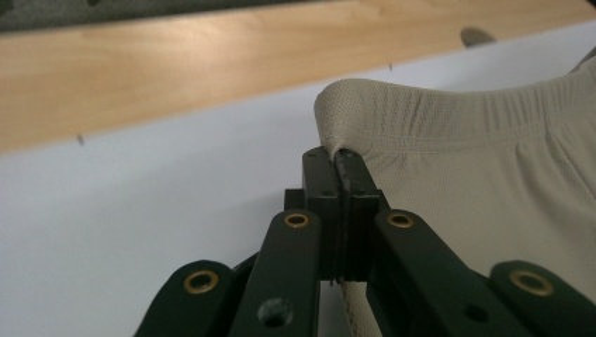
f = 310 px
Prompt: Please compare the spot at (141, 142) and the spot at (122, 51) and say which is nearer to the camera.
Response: the spot at (141, 142)

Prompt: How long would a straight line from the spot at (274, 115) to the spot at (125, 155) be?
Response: 0.085 meters

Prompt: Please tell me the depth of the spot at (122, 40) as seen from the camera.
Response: 0.210 meters

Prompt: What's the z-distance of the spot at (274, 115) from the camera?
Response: 0.189 meters

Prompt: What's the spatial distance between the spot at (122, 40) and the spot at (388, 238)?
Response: 0.227 meters

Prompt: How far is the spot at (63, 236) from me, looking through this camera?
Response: 0.133 meters

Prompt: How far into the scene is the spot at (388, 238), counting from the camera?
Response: 0.068 meters

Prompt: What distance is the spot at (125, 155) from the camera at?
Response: 0.156 meters

